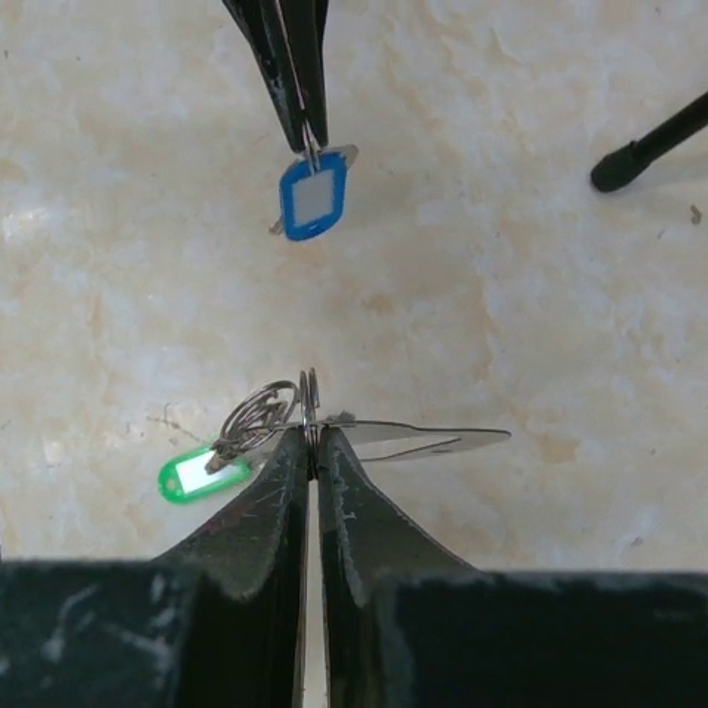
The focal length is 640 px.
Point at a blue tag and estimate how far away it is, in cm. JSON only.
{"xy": [313, 192], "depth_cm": 19.5}
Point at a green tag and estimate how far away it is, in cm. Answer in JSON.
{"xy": [188, 483], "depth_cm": 31.1}
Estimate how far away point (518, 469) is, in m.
0.312
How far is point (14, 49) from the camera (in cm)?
35.3
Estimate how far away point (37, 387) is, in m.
0.322
